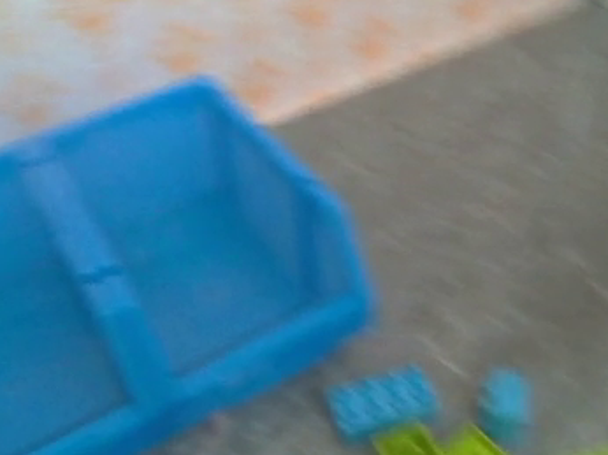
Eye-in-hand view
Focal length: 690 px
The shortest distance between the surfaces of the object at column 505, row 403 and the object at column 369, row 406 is 2.6 cm.
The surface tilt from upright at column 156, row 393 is 27°.
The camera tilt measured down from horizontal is 43°.
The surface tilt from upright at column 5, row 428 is 89°.
